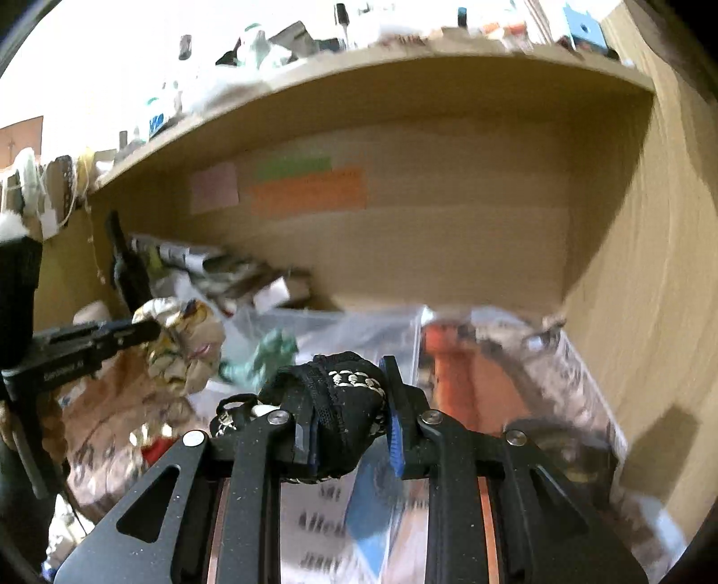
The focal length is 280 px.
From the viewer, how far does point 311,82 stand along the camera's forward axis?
158mm

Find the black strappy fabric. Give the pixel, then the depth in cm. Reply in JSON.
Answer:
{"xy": [341, 404], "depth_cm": 9.5}

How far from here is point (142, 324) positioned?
17.5cm

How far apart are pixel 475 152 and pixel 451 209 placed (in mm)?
90

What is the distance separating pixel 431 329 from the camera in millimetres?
439

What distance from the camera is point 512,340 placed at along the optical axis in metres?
0.39

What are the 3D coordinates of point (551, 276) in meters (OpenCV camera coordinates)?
(0.303, -0.034, 0.340)

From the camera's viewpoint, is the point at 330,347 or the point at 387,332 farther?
the point at 330,347

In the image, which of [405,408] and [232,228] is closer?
[405,408]

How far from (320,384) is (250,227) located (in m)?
0.44

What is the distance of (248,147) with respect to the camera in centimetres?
38.0

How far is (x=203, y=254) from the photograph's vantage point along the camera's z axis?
38.9 cm

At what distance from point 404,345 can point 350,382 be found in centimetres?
27.9

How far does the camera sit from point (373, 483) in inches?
8.27

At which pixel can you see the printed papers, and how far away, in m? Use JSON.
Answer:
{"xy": [323, 521], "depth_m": 0.176}

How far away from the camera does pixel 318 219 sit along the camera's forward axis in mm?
431

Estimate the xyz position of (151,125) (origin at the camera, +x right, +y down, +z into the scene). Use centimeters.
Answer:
(-27.6, -23.9, 24.9)

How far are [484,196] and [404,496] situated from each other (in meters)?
0.37

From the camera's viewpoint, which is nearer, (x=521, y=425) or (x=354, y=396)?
(x=354, y=396)
